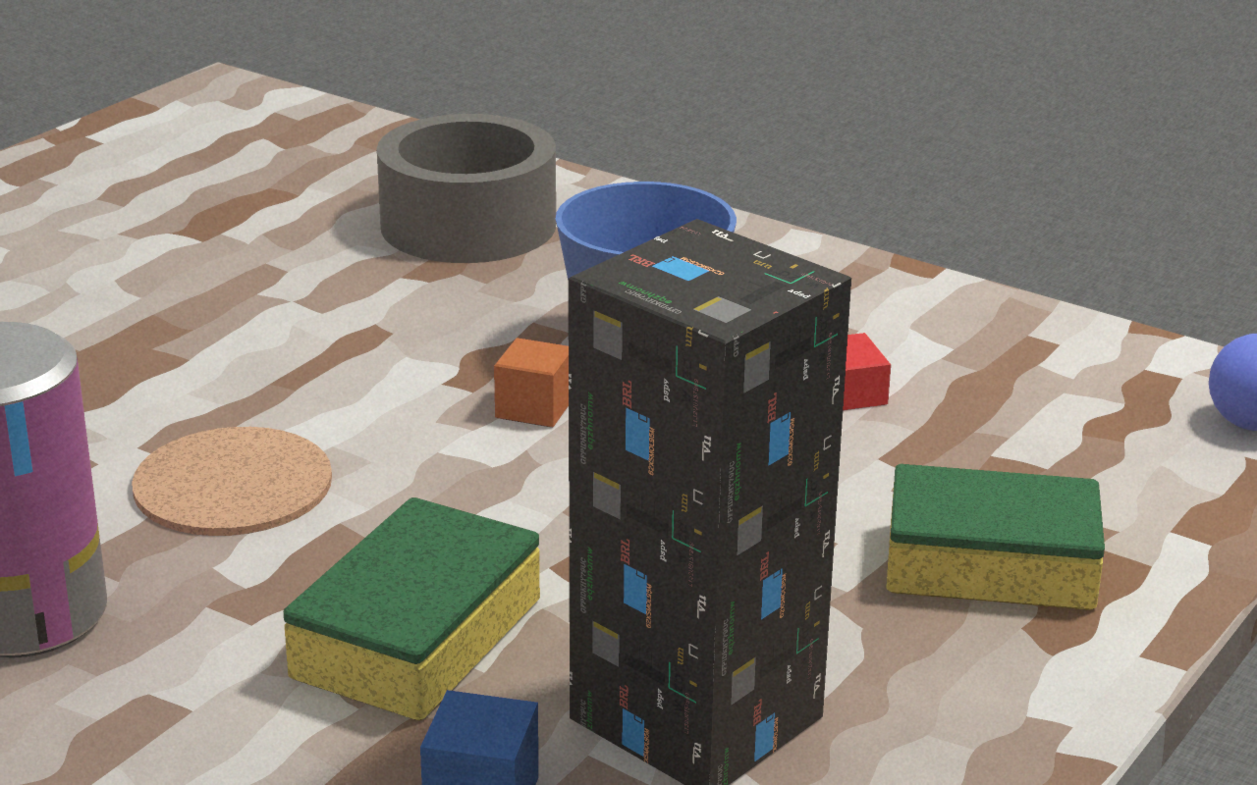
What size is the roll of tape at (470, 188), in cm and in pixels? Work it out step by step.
True size ≈ 9.7 cm
Endpoints: (378, 188), (555, 188)
Size in pixels = 555 − 378 = 177 px
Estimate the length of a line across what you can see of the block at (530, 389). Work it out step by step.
True size ≈ 3.9 cm
Endpoints: (525, 422), (538, 341)
Size in pixels = √((538 − 525)² + (422 − 341)²) = 82 px
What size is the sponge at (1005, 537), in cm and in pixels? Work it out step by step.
True size ≈ 8.7 cm
Endpoints: (891, 528), (1104, 545)
Size in pixels = √((1104 − 891)² + (545 − 528)²) = 214 px
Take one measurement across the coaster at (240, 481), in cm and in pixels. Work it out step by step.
True size ≈ 8.9 cm
Endpoints: (133, 481), (330, 481)
Size in pixels = 330 − 133 = 197 px
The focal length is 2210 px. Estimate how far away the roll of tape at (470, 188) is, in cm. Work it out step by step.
Depth = focal length × true size / size in pixels = 2210 × 9.7 / 177 = 121.1 cm
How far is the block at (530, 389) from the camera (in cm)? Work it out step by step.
Depth = focal length × true size / size in pixels = 2210 × 3.9 / 82 = 105.1 cm
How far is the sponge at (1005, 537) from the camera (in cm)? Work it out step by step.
Depth = focal length × true size / size in pixels = 2210 × 8.7 / 214 = 89.8 cm
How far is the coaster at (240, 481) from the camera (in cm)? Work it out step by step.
Depth = focal length × true size / size in pixels = 2210 × 8.9 / 197 = 99.8 cm
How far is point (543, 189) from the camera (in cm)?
121.7
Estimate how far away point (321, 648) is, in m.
0.86
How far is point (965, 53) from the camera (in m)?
3.68
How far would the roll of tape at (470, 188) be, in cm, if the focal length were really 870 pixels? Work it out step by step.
Depth = focal length × true size / size in pixels = 870 × 9.7 / 177 = 47.7 cm
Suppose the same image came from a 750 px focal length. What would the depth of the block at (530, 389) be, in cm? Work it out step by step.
Depth = focal length × true size / size in pixels = 750 × 3.9 / 82 = 35.7 cm
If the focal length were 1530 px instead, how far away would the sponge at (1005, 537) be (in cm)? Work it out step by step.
Depth = focal length × true size / size in pixels = 1530 × 8.7 / 214 = 62.2 cm
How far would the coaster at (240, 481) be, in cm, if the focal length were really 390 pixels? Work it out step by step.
Depth = focal length × true size / size in pixels = 390 × 8.9 / 197 = 17.6 cm
